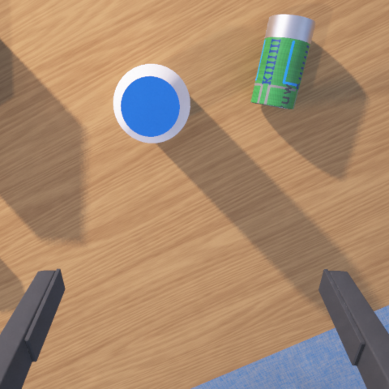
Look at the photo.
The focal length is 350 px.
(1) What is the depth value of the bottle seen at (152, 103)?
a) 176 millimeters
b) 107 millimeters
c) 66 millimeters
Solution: a
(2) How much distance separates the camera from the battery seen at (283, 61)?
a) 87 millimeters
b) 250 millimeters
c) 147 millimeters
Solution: b
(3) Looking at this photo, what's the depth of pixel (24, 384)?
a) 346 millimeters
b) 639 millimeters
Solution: a
